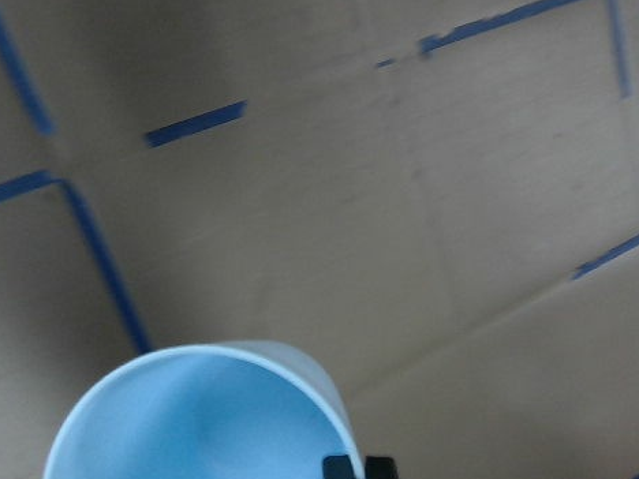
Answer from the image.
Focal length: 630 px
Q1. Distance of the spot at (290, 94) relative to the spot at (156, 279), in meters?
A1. My estimate is 0.160 m.

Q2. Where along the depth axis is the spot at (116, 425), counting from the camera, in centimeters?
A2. Somewhere near 17.8 cm.

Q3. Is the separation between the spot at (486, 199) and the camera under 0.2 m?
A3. No

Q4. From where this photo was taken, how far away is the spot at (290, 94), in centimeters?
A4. Estimated at 45.3 cm.

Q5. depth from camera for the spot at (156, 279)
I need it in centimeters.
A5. Looks like 42.7 cm.

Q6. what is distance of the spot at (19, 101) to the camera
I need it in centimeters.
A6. Roughly 38.1 cm from the viewpoint.

